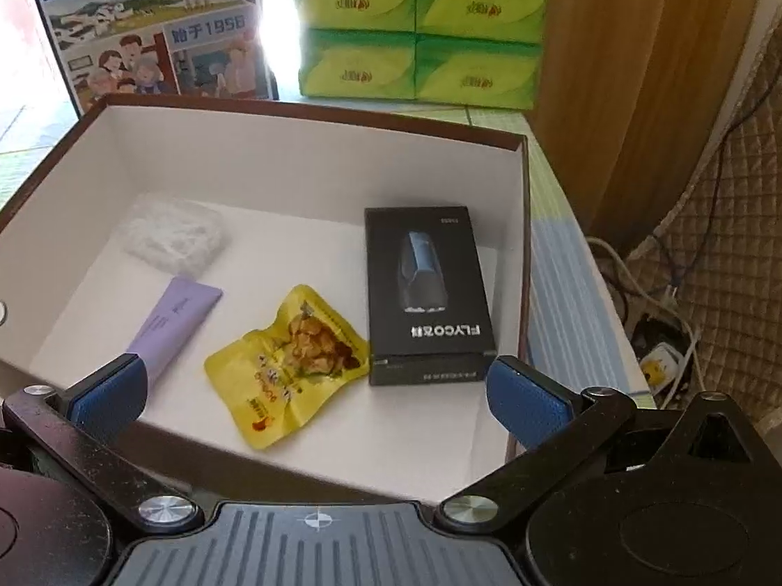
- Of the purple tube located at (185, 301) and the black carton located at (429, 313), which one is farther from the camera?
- The purple tube
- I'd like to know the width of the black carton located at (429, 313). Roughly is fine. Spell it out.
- Eight centimetres
